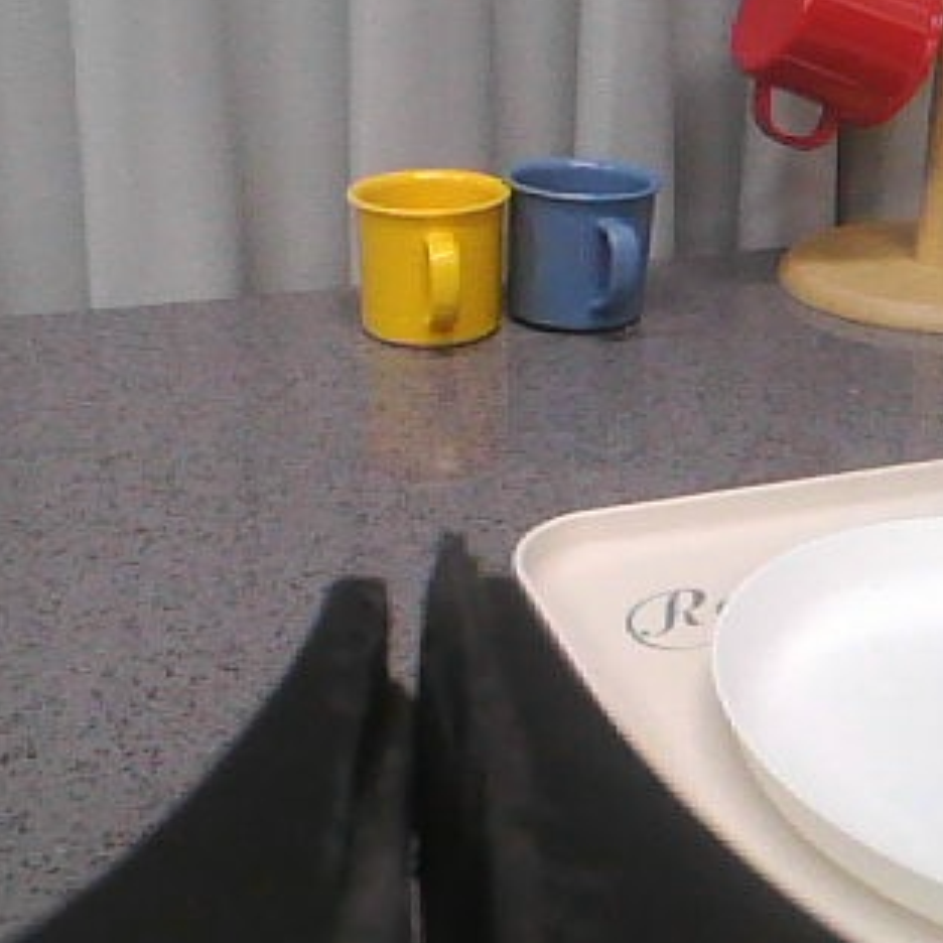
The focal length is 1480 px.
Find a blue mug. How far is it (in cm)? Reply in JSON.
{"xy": [581, 213], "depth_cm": 68.5}
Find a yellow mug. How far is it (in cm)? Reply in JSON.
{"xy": [433, 222], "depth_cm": 66.4}
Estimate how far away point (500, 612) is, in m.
0.111
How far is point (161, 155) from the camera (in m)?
0.740
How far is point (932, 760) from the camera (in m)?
0.388
